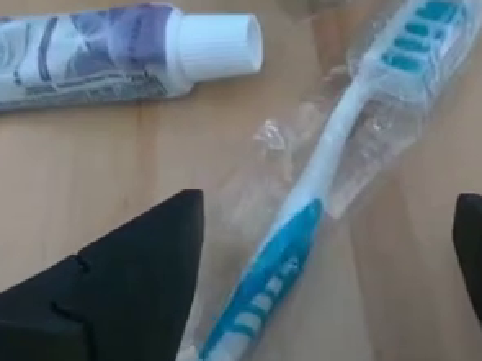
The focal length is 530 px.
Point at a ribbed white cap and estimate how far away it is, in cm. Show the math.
Position in the image: (219, 36)
Edges: (177, 48), (262, 48)
Apparent span = 262 - 177 = 85 px
Physical span: about 2.2 cm
Distance from the camera = focal length * physical span / apparent span = 530 * 2.2 / 85 = 13.7 cm
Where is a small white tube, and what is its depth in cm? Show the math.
Position in the image: (128, 53)
Edges: (82, 12), (86, 101)
Apparent span = sqrt((86 - 82)^2 + (101 - 12)^2) = 89 px
Physical span: about 2.4 cm
Distance from the camera = focal length * physical span / apparent span = 530 * 2.4 / 89 = 14.3 cm
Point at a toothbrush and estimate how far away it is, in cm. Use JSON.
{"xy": [419, 51], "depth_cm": 13.0}
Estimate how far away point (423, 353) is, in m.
0.106
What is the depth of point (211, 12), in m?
0.162
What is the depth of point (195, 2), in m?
0.165
